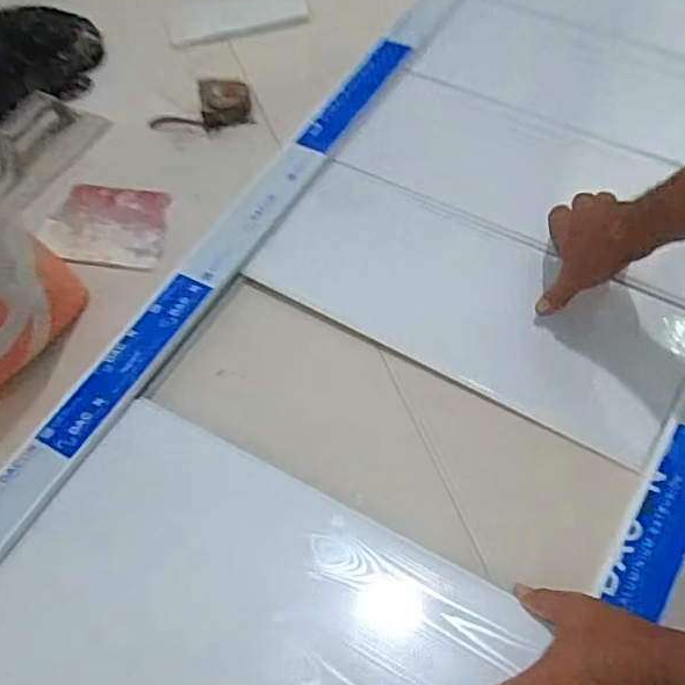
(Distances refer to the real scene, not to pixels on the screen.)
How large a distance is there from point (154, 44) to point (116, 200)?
31.2 cm

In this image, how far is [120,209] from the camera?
90.6cm

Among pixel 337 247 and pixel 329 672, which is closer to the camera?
pixel 329 672

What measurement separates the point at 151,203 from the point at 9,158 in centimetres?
19.8

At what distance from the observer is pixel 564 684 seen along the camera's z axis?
0.47m

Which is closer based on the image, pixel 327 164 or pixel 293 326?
pixel 293 326

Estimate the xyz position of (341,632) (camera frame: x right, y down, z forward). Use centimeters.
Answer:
(-0.1, 25.3, 56.4)

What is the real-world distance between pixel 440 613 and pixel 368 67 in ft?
2.36

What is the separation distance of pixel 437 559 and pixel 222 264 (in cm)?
41.3

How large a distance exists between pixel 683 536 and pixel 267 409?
43.1cm

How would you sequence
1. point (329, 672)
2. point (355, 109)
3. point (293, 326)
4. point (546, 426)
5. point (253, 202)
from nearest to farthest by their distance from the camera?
point (329, 672), point (546, 426), point (293, 326), point (253, 202), point (355, 109)

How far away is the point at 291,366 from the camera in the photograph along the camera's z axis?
752 millimetres

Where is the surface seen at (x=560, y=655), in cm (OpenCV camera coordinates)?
(16.8, 24.1, 49.1)

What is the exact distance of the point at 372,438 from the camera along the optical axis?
2.377 ft

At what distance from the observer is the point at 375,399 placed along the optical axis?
29.04 inches

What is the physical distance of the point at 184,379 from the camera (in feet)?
2.42

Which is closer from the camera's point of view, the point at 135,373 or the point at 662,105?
the point at 135,373

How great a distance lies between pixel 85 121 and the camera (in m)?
0.98

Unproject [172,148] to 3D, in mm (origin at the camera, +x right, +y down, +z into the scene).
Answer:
(-236, -267, 979)

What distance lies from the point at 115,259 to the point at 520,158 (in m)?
0.54

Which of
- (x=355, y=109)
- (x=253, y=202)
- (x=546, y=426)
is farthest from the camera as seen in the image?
(x=355, y=109)

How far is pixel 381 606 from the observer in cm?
57.3

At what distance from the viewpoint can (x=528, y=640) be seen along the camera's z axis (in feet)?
1.79
